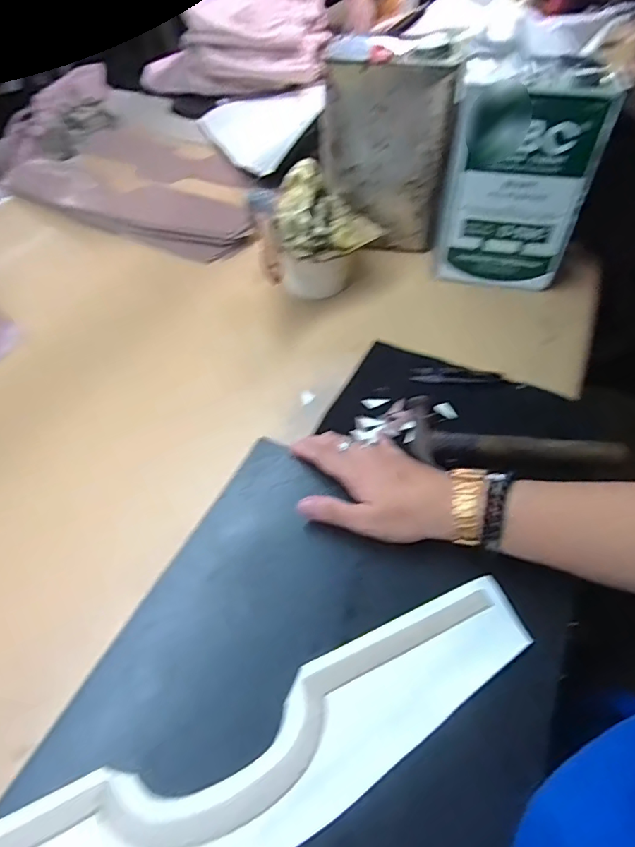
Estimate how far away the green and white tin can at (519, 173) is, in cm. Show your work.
Edges: (548, 59), (510, 287)
Actual size ~ 27.8 cm
Size in the image = sqrt((548 - 510)**2 + (287 - 59)**2) = 231 px
Focal length ~ 490 px
Depth = focal length * actual size / size in the image = 490 * 27.8 / 231 = 59.0 cm
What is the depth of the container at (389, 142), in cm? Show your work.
Edges: (394, 57), (396, 251)
Actual size ~ 25.7 cm
Size in the image = sqrt((396 - 394)**2 + (251 - 57)**2) = 194 px
Depth = focal length * actual size / size in the image = 490 * 25.7 / 194 = 64.9 cm
